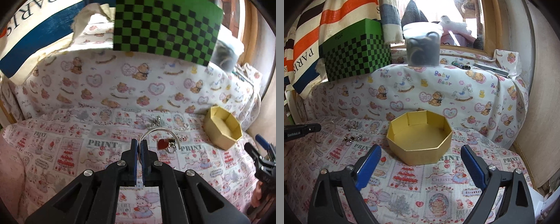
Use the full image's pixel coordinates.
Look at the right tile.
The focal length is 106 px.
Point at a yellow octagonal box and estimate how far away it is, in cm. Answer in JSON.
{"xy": [420, 136], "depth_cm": 23.2}
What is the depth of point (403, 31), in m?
0.180
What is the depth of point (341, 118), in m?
0.292
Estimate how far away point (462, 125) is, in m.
0.265
